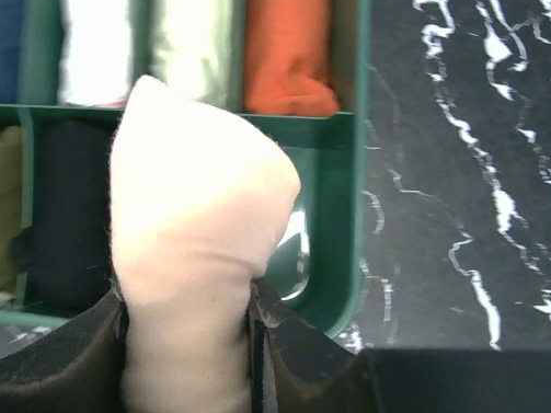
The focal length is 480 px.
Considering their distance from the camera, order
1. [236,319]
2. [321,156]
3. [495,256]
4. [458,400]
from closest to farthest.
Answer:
1. [458,400]
2. [236,319]
3. [321,156]
4. [495,256]

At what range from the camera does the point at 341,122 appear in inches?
10.24

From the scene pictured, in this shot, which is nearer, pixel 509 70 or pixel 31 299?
pixel 31 299

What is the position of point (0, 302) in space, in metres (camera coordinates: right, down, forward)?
(-0.152, 0.053, 0.245)

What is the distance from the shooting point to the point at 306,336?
0.09 metres

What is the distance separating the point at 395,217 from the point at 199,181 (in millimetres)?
235

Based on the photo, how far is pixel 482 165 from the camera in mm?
337

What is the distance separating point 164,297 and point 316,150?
22.1 centimetres

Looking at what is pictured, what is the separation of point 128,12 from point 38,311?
0.18m

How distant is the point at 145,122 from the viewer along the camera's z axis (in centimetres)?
11.8

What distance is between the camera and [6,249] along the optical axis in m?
0.25

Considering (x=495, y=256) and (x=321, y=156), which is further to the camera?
(x=495, y=256)

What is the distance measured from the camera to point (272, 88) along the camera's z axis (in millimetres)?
271

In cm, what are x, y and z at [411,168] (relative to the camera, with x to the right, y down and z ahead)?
(8.9, -2.5, 33.2)

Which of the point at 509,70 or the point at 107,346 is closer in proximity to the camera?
the point at 107,346

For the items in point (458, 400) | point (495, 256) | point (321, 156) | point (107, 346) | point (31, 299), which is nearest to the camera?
point (458, 400)

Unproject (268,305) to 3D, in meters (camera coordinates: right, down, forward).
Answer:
(-0.002, 0.023, 0.111)

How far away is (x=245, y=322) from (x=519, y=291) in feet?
0.89

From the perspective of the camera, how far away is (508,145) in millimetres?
340

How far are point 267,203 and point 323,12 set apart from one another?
201mm

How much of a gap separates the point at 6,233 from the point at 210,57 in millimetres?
157

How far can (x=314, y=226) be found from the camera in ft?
1.00

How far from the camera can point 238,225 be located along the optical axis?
11.8cm
